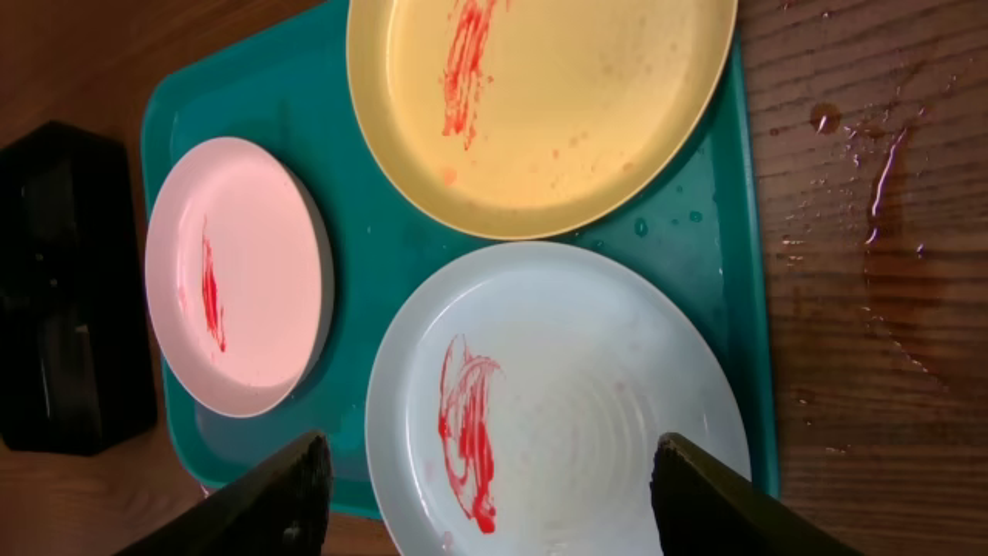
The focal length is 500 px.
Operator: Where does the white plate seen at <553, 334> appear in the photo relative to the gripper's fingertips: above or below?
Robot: above
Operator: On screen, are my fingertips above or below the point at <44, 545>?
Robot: above
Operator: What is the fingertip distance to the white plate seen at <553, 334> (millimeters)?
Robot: 147
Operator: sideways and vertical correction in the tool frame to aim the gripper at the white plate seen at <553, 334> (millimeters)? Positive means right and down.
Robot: 30, 53
